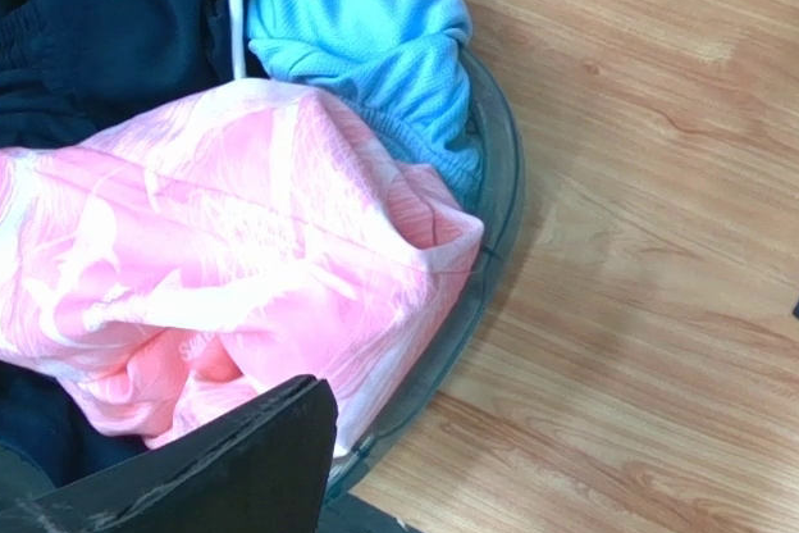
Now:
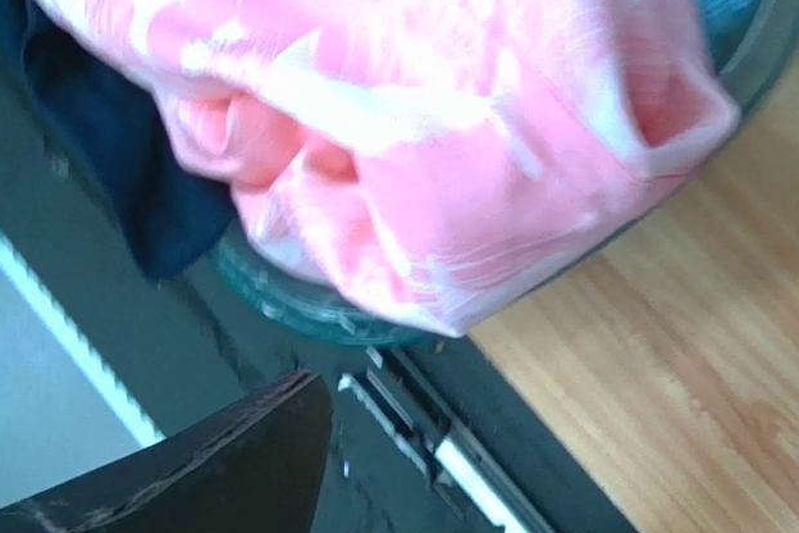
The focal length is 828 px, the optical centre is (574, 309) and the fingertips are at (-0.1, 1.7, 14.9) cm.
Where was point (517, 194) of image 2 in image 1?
[344, 313]
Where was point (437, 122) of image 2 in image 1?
[276, 290]
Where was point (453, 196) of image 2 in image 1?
[300, 329]
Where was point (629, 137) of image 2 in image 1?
[404, 246]
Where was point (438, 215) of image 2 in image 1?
[293, 346]
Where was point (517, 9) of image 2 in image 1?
[307, 199]
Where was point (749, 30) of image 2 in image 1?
[484, 180]
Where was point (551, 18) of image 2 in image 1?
[330, 196]
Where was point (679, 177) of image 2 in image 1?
[459, 274]
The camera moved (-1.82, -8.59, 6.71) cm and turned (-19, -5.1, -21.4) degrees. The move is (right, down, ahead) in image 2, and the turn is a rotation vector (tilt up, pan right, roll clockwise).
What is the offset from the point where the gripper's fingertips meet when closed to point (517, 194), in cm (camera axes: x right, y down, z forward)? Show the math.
Same point in image 1: (344, 313)
Lens distortion: small
Corrected for the turn = (344, 313) rotated by (19, 5.1, 21.4) degrees = (475, -40)
Shift in y = -40 - 194 = -234 px
Pixels from centre = -40 - 309 = -349 px
Depth = (focal length × move down - pixels from centre × move ahead) / shift = (828 × (-8.59) - (-349) × 6.71) / (-234) = (-7112.52 - (-2341.79)) / (-234) = -4770.73 / (-234) = 20.4 cm
Right of the camera = (x - centre x) × depth / focal length = (517 - 574) × 20.4 / 828 = -1.4 cm
Down from the camera = (y - centre y) × depth / focal length = (194 - 309) × 20.4 / 828 = -2.8 cm
From the fingertips = (right, down, depth) - fingertips = (-1.4, -2.8, 20.4) - (-0.1, 1.7, 14.9) = (-1.3, -4.5, 5.5) cm
Is that point where the fingertips would close? no
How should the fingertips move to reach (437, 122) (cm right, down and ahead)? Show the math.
Same point in image 1: (276, 290)
Lens distortion: small
Corrected for the turn = (276, 290) rotated by (19, 5.1, 21.4) degrees = (416, -91)
Shift in y = -91 - 122 = -213 px
Pixels from centre = -91 - 309 = -400 px
Depth = (focal length × move down - pixels from centre × move ahead) / shift = (828 × (-8.59) - (-400) × 6.71) / (-213) = (-7112.52 - (-2684)) / (-213) = -4428.52 / (-213) = 20.8 cm
Right of the camera = (x - centre x) × depth / focal length = (437 - 574) × 20.8 / 828 = -3.4 cm
Down from the camera = (y - centre y) × depth / focal length = (122 - 309) × 20.8 / 828 = -4.7 cm
From the fingertips = (right, down, depth) - fingertips = (-3.4, -4.7, 20.8) - (-0.1, 1.7, 14.9) = (-3.3, -6.4, 5.9) cm
Is that point where the fingertips would close? no
